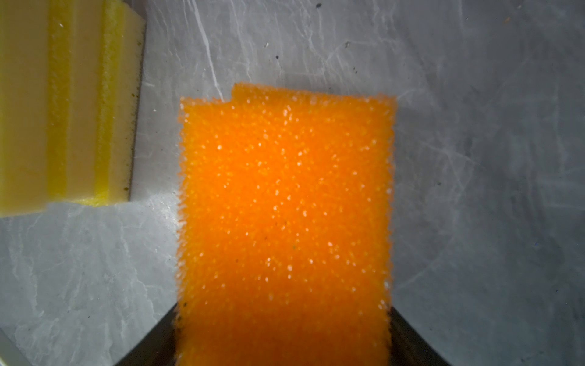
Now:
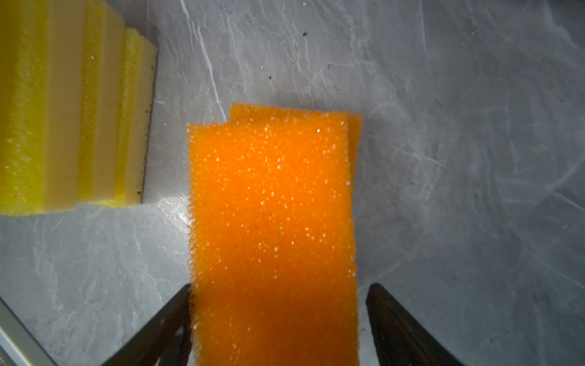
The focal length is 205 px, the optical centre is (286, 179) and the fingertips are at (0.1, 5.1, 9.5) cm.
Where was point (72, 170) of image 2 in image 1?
[38, 164]
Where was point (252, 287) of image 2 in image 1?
[256, 312]
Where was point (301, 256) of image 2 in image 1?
[320, 278]
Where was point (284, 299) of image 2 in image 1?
[296, 330]
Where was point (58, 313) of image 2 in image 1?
[40, 320]
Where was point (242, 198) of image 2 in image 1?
[249, 199]
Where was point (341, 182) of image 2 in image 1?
[379, 189]
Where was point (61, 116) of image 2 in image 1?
[20, 96]
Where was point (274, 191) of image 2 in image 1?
[291, 194]
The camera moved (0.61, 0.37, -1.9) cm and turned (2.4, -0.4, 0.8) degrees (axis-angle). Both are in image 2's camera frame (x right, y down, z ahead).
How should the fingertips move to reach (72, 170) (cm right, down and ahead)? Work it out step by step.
Same point in image 1: (38, 164)
Lens distortion: small
Corrected for the turn = (38, 164) rotated by (-2.4, 0.4, -0.8) degrees = (42, 176)
Disparity in x = 42 − 72 = -30 px
Pixels from centre = 42 − 286 = -244 px
Depth = (focal length × move right − pixels from centre × move ahead) ÷ disparity = (205 × 0.61 − (-244) × (-1.9)) ÷ (-30) = (125.05 − 463.6) ÷ (-30) = -338.55 ÷ (-30) = 11.3 cm
Right of the camera = (x − centre x) × depth ÷ focal length = (72 − 286) × 11.3 ÷ 205 = -11.8 cm
Down from the camera = (y − centre y) × depth ÷ focal length = (170 − 179) × 11.3 ÷ 205 = -0.5 cm
From the fingertips = (right, down, depth) − fingertips = (-11.8, -0.5, 11.3) − (0.1, 5.1, 9.5) = (-11.9, -5.6, 1.8) cm
Between the fingers? no
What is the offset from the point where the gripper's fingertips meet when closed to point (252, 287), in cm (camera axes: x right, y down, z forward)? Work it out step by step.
Same point in image 1: (256, 312)
Lens distortion: small
Corrected for the turn = (256, 312) rotated by (-2.4, 0.4, -0.8) degrees = (259, 325)
Disparity in y = 325 − 287 = 38 px
Pixels from centre = 325 − 179 = 146 px
Depth = (focal length × move down − pixels from centre × move ahead) ÷ disparity = (205 × 0.37 − 146 × (-1.9)) ÷ 38 = (75.85 − (-277.4)) ÷ 38 = 353.25 ÷ 38 = 9.3 cm
Right of the camera ≈ -1.5 cm
Down from the camera ≈ 4.5 cm
From the fingertips = (right, down, depth) − fingertips = (-1.5, 4.5, 9.3) − (0.1, 5.1, 9.5) = (-1.6, -0.6, -0.2) cm
Between the fingers? yes
